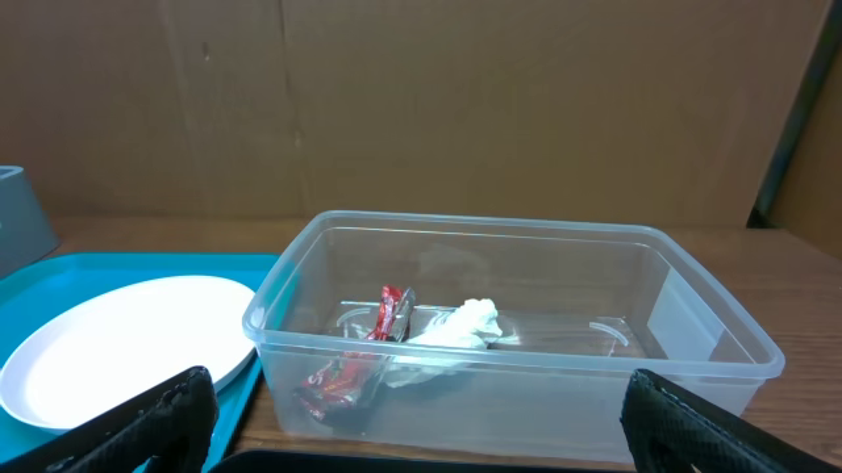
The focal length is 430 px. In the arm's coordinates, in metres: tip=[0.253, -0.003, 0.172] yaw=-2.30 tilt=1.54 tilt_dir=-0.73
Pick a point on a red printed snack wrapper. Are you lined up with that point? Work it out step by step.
Red printed snack wrapper: pixel (337, 389)
Going straight down, the gripper lands: below the image
Error right in the image ~ -0.049 m
Error up in the image ~ 0.129 m
Image right, in the arm's axes = (cos(yaw), sin(yaw)) = (cos(-2.30), sin(-2.30)) = (-0.666, -0.746)
Image up, in the arm's axes = (-sin(yaw), cos(yaw)) = (0.746, -0.666)
Move = error right * image right + error up * image up = -0.049 * (-0.666, -0.746) + 0.129 * (0.746, -0.666) = (0.129, -0.049) m
Target = tip + move = (0.253, -0.003) + (0.129, -0.049) = (0.382, -0.052) m
Length of the move = sqrt(0.129**2 + (-0.049)**2) = 0.138 m
Lined up (within 0.02 m)? 0.138 >= 0.02, so no
